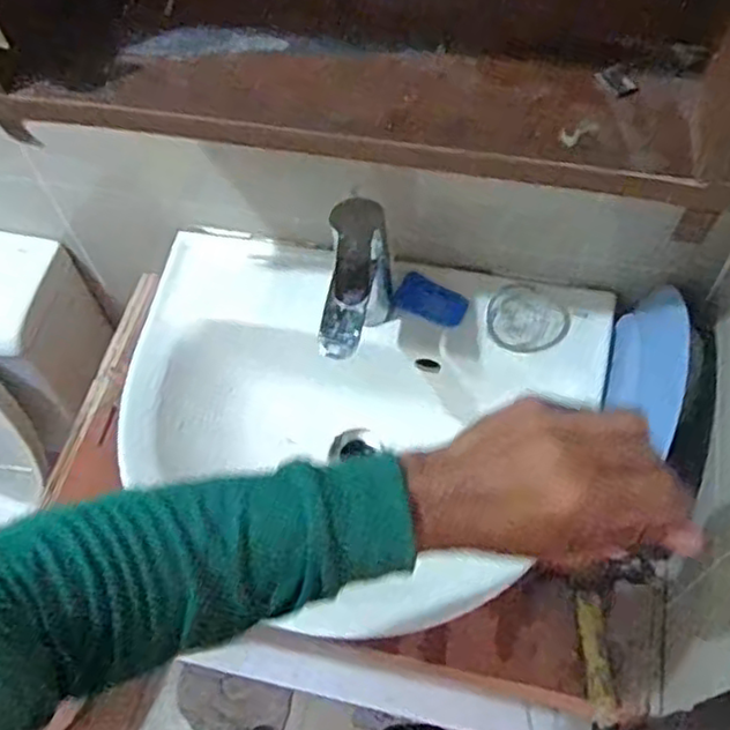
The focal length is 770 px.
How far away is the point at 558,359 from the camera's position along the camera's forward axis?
2.484 ft

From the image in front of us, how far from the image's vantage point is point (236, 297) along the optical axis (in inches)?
33.23

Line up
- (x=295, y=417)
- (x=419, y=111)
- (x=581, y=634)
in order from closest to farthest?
(x=419, y=111)
(x=581, y=634)
(x=295, y=417)

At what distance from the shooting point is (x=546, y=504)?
37.2cm

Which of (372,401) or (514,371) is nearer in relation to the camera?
(514,371)

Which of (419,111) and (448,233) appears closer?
(419,111)

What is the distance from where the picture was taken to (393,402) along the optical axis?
0.889 meters

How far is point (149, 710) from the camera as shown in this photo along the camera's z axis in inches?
50.61

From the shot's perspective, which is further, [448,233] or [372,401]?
[372,401]

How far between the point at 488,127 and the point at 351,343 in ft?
0.783

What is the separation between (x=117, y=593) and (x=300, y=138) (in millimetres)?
301

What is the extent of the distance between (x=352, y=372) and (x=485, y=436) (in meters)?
0.486

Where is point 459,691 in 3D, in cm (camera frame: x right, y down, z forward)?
(14.1, 48.9, 114.8)

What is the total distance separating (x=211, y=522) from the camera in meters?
0.387

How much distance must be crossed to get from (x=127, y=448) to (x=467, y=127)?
1.525 ft

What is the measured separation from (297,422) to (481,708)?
0.558 m

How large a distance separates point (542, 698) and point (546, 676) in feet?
1.447

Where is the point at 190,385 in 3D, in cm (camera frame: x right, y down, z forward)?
(-18.7, 2.2, 82.0)

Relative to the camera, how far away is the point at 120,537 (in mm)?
367

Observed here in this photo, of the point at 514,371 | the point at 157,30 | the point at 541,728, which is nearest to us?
the point at 157,30

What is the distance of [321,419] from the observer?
88.5cm

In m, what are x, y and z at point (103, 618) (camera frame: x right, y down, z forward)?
(-0.120, 0.116, 0.351)

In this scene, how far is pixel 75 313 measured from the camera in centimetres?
97.4
